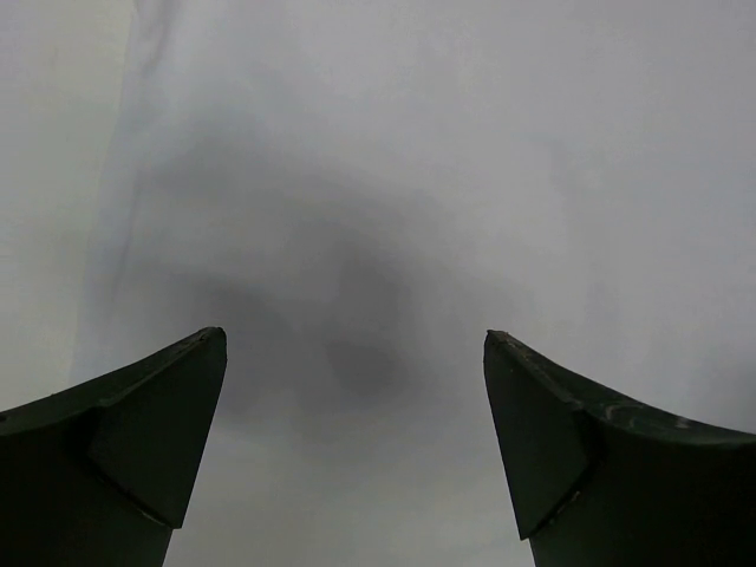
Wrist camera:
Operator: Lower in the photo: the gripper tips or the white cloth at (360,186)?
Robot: the gripper tips
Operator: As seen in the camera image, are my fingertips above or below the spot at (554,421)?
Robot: above
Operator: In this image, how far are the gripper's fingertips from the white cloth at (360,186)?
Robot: about 0.08m
